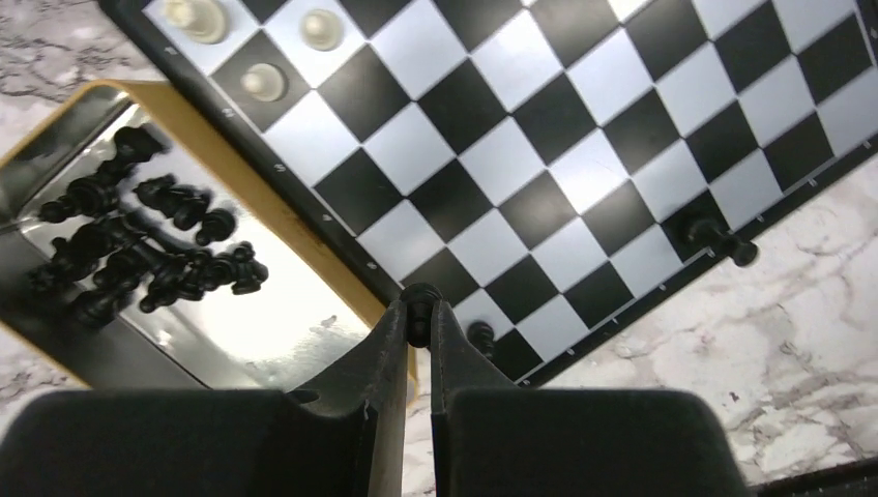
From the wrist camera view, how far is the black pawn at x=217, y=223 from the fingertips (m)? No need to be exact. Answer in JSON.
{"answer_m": 0.13}

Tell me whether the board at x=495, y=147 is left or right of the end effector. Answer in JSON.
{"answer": "right"}

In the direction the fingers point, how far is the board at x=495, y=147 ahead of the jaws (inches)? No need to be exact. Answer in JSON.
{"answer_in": 4}

